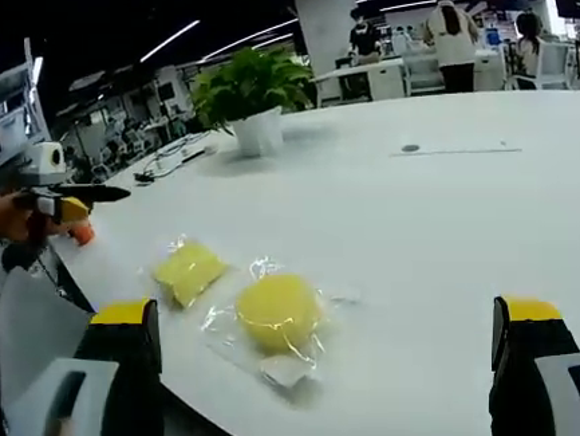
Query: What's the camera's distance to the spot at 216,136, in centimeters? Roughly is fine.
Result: 145 cm.
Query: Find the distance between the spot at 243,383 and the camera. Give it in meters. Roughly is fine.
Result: 0.24 m.
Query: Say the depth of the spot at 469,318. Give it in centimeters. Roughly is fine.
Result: 21 cm.
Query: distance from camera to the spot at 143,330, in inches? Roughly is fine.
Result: 3 in.
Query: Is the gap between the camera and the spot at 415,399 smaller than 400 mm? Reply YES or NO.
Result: YES.
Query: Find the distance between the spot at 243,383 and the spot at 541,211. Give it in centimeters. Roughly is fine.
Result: 41 cm.
